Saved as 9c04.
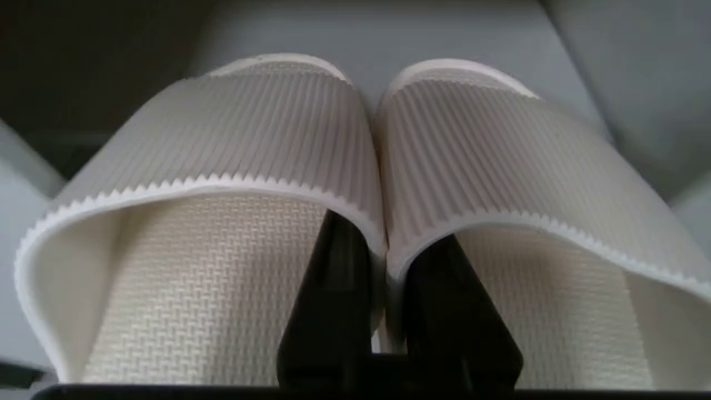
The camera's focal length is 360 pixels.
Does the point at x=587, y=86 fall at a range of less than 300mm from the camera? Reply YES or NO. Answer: NO
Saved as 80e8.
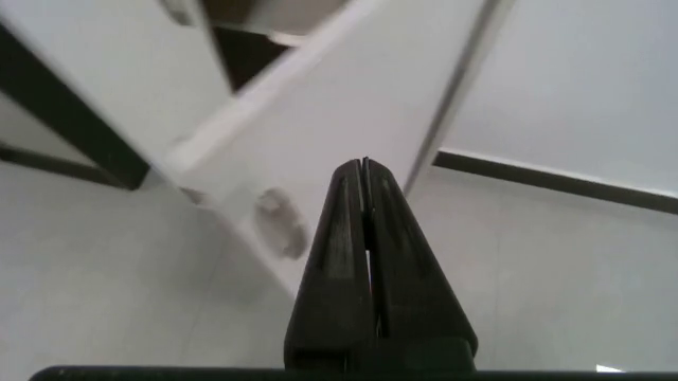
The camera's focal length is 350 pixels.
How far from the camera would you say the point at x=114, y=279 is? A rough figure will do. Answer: About 880mm
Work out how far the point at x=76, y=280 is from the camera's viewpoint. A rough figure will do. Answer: About 885mm
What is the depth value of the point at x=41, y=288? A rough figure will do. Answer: About 884mm
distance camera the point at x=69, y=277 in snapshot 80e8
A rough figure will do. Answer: About 889mm
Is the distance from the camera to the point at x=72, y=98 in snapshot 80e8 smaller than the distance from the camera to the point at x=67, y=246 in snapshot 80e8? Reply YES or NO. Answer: YES
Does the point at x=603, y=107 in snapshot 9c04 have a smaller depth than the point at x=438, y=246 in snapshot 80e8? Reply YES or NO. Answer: YES
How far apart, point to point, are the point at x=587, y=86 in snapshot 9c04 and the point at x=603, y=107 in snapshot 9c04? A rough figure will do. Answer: About 43mm
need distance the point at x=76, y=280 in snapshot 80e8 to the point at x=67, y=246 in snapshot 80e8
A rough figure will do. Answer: About 106mm
